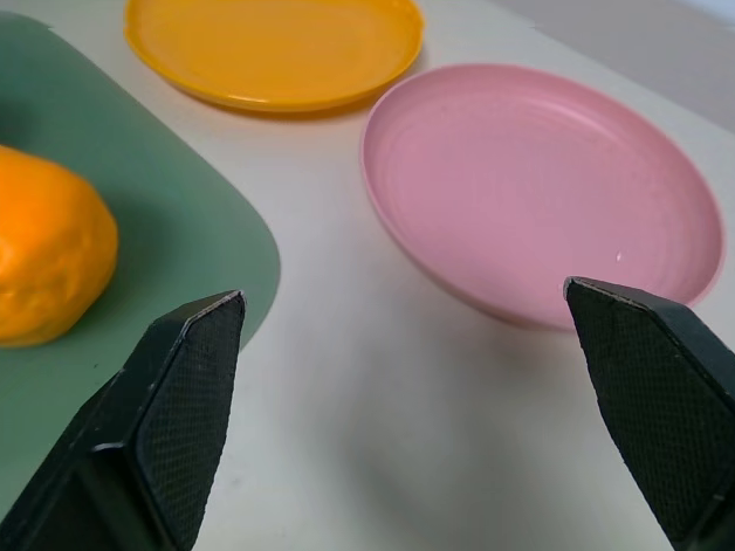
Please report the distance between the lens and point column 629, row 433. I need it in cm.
Estimated at 8.0 centimetres.

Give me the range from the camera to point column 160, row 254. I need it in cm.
I'd estimate 21.5 centimetres.

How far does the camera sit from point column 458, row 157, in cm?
It's 28.3 centimetres away.

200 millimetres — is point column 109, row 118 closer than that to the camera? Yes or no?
no

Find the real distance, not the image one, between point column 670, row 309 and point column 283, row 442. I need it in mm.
Looks like 142 millimetres.

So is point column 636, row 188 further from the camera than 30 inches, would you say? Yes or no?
no

